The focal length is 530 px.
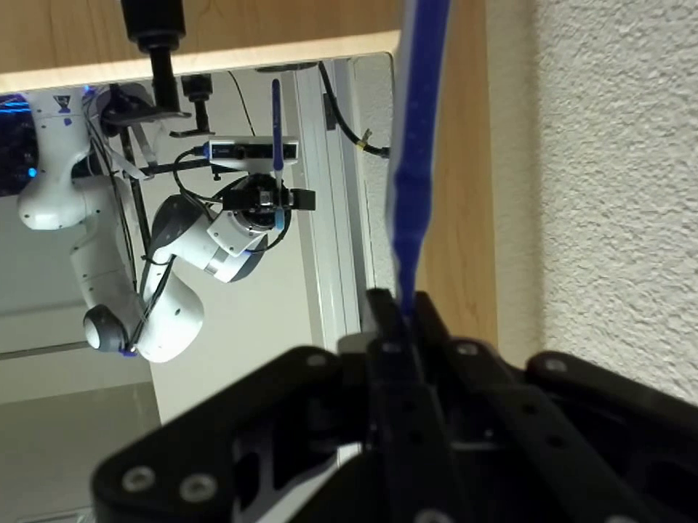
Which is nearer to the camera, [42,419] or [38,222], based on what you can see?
[38,222]

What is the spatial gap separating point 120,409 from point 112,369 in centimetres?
32.7

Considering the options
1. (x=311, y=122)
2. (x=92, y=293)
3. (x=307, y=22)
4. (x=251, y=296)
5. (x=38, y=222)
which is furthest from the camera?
(x=251, y=296)

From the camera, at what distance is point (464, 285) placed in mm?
418

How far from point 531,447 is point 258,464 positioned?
49 mm

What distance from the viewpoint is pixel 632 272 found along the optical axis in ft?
1.093

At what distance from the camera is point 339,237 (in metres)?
2.102

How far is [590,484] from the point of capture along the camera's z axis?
0.258 feet

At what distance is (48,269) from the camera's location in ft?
9.908

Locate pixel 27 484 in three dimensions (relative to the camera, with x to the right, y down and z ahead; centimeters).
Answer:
(-157.3, 109.5, 250.2)

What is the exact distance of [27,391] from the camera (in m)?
3.317

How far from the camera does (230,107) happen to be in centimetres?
215.7

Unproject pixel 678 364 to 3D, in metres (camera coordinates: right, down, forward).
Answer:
(0.181, 0.057, 0.310)

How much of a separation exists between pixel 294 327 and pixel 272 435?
2486mm

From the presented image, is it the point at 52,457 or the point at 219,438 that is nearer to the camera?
the point at 219,438

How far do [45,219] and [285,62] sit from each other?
3.328ft

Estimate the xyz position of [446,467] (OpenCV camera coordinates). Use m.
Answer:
(0.014, 0.031, 0.081)

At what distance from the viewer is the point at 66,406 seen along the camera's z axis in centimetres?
320.0

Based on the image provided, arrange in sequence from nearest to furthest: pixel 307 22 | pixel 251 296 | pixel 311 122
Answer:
pixel 307 22 < pixel 311 122 < pixel 251 296

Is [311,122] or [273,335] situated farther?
[273,335]

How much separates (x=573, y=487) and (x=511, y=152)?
370mm

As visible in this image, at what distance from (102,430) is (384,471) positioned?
327.2 cm

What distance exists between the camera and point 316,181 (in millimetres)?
2048
